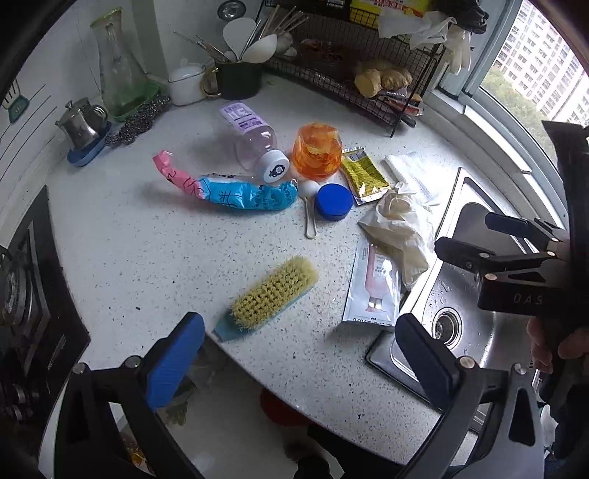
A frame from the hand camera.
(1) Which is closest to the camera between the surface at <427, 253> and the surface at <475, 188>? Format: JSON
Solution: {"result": "surface at <427, 253>"}
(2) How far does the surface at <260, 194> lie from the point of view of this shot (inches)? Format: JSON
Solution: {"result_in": 9.8}
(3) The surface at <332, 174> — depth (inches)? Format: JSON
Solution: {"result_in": 11.0}
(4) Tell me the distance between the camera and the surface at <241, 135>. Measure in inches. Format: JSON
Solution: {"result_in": 9.1}
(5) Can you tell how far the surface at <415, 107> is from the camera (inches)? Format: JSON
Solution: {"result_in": 12.1}
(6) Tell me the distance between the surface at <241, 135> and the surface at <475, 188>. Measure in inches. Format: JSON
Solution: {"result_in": 16.8}
